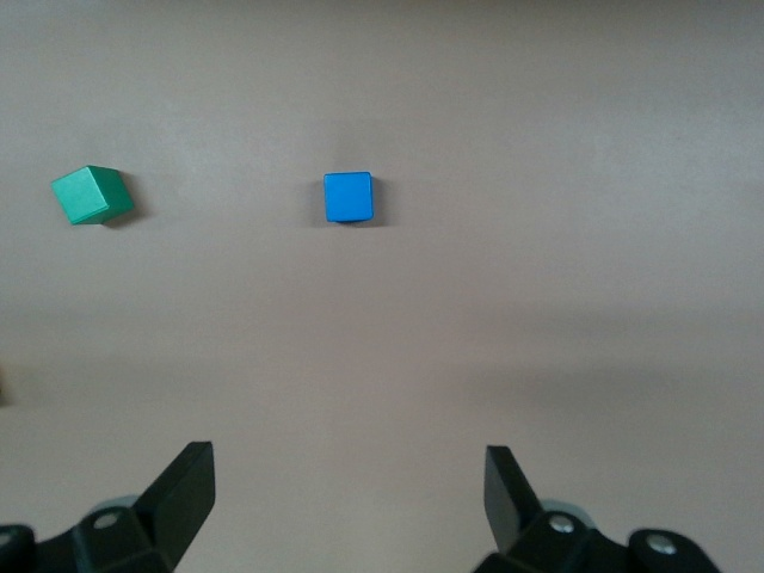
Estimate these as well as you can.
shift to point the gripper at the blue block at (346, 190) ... left 2.5 cm / up 12.3 cm
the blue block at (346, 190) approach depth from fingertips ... 32.1 cm
